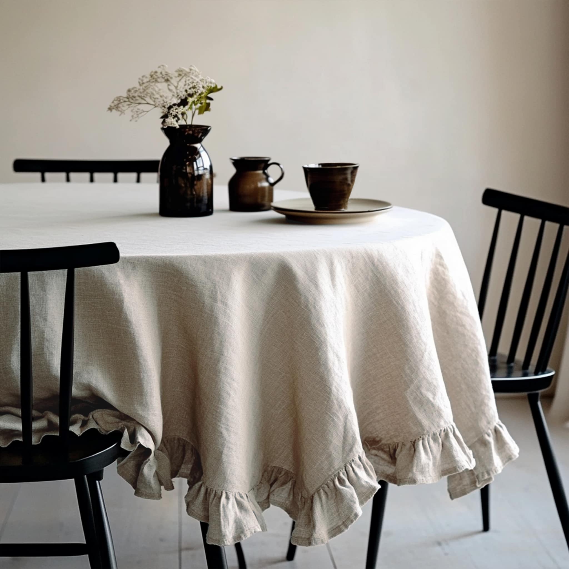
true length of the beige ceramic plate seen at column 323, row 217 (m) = 0.2
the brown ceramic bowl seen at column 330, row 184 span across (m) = 0.1
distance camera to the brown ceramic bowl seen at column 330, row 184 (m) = 2.0
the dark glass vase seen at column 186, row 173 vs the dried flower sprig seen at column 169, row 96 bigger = dried flower sprig
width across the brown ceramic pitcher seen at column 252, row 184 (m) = 0.1
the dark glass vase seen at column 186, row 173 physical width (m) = 0.1
